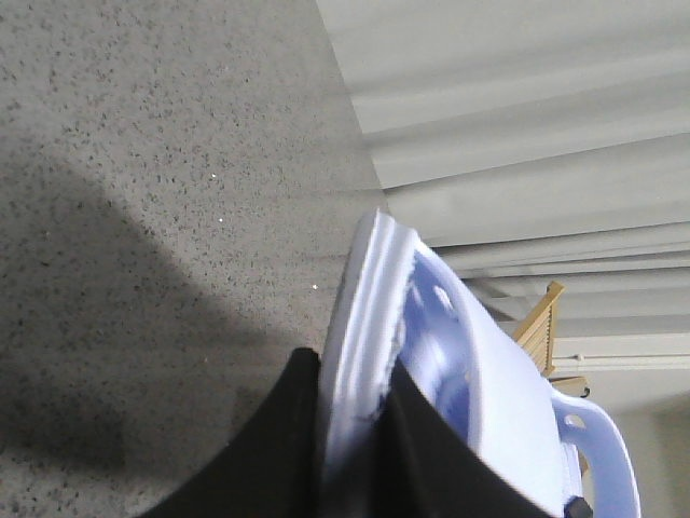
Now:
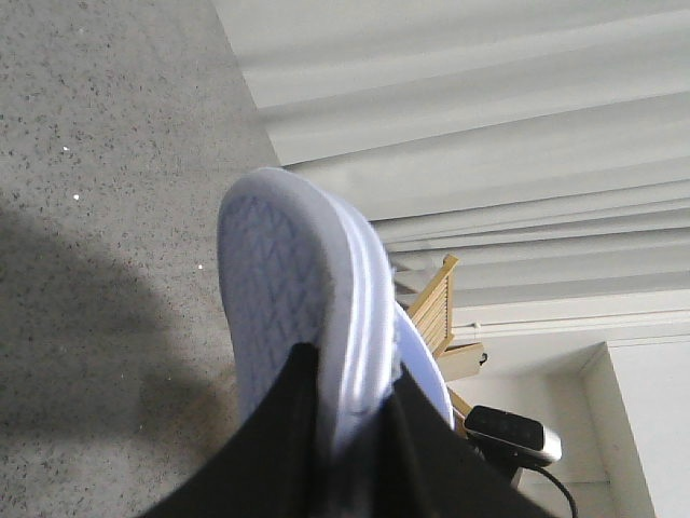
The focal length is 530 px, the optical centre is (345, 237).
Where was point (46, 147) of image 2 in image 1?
[199, 174]
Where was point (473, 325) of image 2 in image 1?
[576, 357]
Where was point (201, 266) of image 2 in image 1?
[315, 286]
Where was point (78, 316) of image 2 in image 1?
[219, 330]
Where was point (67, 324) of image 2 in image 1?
[211, 337]
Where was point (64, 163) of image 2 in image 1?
[212, 189]
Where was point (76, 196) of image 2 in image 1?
[220, 219]
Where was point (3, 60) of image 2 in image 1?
[169, 97]
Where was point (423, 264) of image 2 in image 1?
[523, 291]
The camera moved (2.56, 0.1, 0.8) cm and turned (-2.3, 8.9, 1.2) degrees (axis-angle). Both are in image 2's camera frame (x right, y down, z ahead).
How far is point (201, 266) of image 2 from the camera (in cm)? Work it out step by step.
Same point in image 1: (315, 286)
Lens distortion: small
Without the rotation = (315, 286) rotated by (2.3, -8.9, -1.2) degrees = (232, 267)
Disparity in x = 232 - 201 = 31 px
Pixels from centre = 232 - 345 = -113 px
Depth = (focal length · move right - pixels from centre · move ahead) / disparity = (530 · 2.56 - (-113) · 0.8) / 31 = (1356.8 - (-90.4)) / 31 = 1447.2 / 31 = 46.7 cm
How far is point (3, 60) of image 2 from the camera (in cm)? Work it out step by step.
Same point in image 1: (169, 97)
Lens distortion: small
Without the rotation = (169, 97) rotated by (2.3, -8.9, -1.2) degrees = (66, 68)
Disparity in x = 66 - 3 = 63 px
Pixels from centre = 66 - 345 = -279 px
Depth = (focal length · move right - pixels from centre · move ahead) / disparity = (530 · 2.56 - (-279) · 0.8) / 63 = (1356.8 - (-223.2)) / 63 = 1580 / 63 = 25.1 cm
